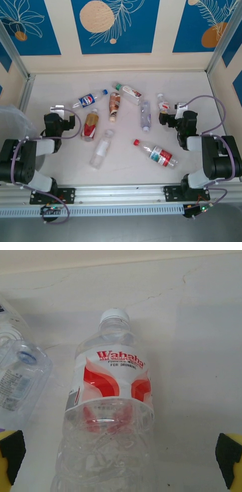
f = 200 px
the red-labelled bottle at (111, 396) offset from fingertips: 1 cm to the left / 0 cm up / 3 cm forward
